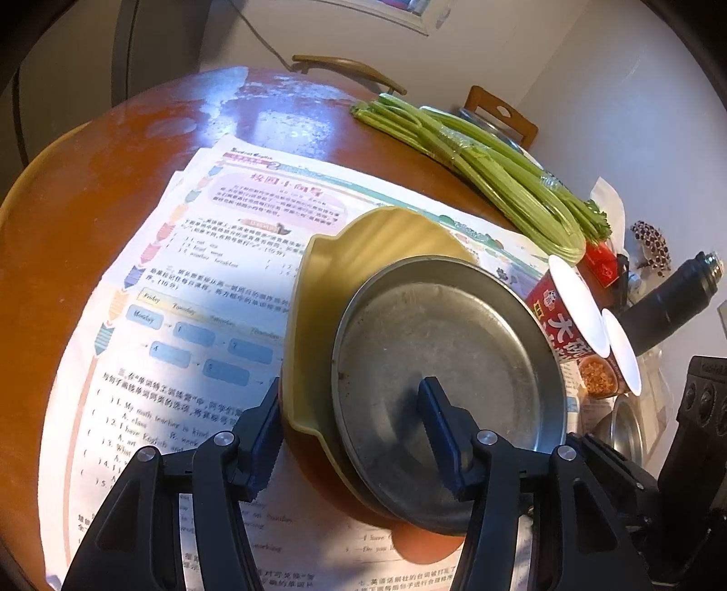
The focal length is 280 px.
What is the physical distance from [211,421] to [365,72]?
4.184ft

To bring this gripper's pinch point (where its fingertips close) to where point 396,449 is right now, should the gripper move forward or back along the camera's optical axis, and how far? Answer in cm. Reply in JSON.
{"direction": "back", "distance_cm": 2.3}

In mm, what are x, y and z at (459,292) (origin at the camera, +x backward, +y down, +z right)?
(-151, -11, 57)

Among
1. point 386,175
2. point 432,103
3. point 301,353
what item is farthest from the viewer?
point 432,103

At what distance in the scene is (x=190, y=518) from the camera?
79mm

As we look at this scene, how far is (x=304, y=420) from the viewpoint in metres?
0.087

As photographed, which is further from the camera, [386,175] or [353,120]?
[353,120]

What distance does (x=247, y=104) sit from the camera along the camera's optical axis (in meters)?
0.275

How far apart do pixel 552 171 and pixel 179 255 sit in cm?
135.4

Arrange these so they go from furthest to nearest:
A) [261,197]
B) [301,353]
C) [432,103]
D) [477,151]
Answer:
[432,103] > [477,151] > [261,197] > [301,353]

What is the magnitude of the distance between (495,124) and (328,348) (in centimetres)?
138.4

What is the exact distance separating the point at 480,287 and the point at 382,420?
0.306 feet

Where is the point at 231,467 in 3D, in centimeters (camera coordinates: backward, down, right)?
(-6.6, 4.5, -3.7)

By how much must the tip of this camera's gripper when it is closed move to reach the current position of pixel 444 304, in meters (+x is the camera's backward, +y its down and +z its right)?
(-0.016, -0.038, 0.046)

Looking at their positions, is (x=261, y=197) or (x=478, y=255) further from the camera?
(x=478, y=255)

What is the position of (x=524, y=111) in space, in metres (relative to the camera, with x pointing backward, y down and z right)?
(-0.977, -1.025, 0.849)

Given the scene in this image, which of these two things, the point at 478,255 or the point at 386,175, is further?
the point at 386,175

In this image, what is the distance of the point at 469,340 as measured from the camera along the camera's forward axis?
0.143 meters

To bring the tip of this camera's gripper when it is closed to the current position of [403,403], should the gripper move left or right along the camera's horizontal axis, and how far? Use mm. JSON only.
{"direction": "right", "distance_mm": 20}

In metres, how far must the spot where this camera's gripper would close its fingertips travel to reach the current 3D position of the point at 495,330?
0.085

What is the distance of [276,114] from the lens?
0.279m

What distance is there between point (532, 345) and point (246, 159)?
0.860 feet

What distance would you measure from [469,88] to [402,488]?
4.936 feet

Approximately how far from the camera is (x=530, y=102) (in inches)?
36.23

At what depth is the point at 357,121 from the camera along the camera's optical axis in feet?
1.122

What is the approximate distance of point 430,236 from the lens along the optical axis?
6.03 inches

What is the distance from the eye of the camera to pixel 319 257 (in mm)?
111
